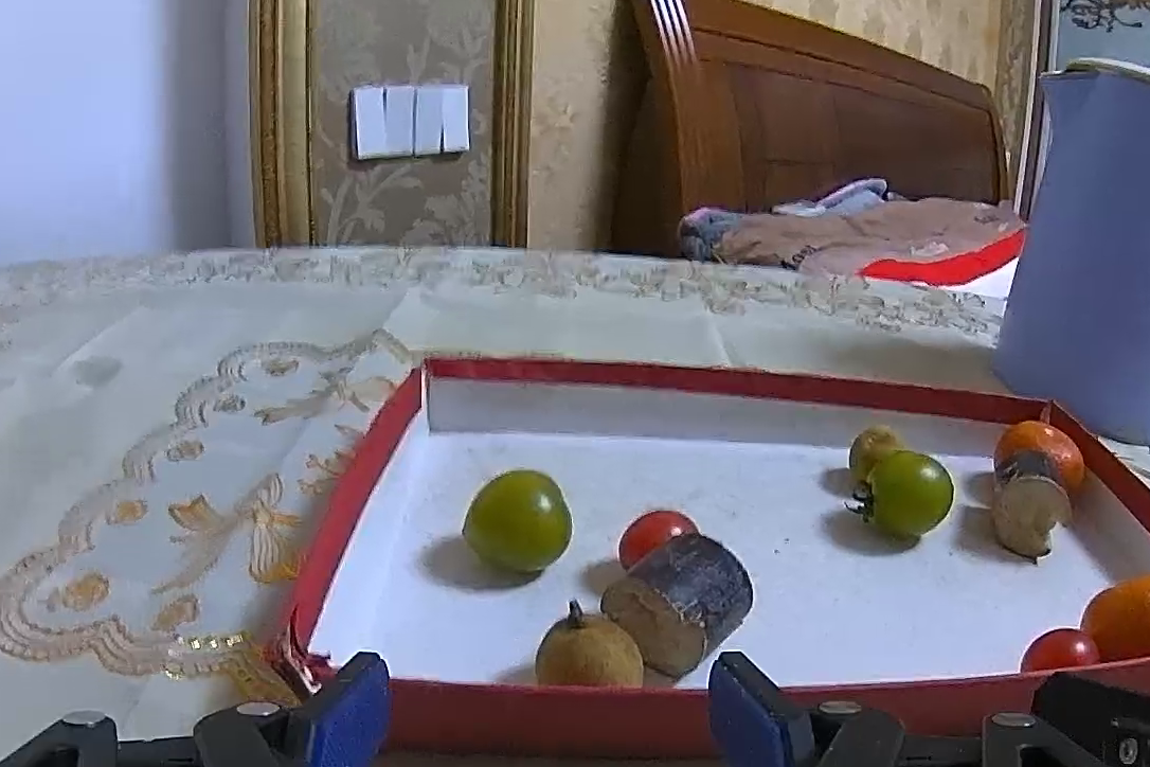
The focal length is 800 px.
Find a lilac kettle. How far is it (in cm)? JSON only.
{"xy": [1114, 310], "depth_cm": 39.1}
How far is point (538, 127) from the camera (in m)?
1.147
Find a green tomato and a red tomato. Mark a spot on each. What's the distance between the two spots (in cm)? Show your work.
Green tomato: at (519, 516), depth ≈ 25.6 cm
Red tomato: at (1055, 650), depth ≈ 20.4 cm
Gap in the image plane ≈ 17.0 cm
Depth gap = 25.6 - 20.4 = 5.2 cm
Distance = √(gap in the image plane² + depth gap²) = √(17.0² + 5.2²) = 17.8 cm
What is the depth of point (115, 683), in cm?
21.0
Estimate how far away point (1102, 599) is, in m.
0.215
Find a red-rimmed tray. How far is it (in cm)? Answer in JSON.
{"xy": [926, 631], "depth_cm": 24.7}
